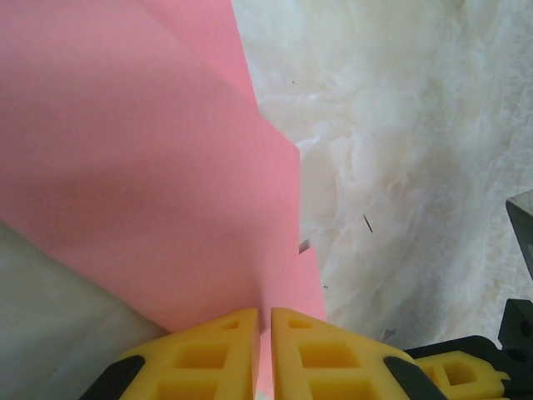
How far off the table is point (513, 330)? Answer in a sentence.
Relative to the table, the height of point (513, 330) is 4.1 cm.
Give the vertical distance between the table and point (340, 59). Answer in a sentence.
Measured up from the table, point (340, 59) is at 0.0 cm.
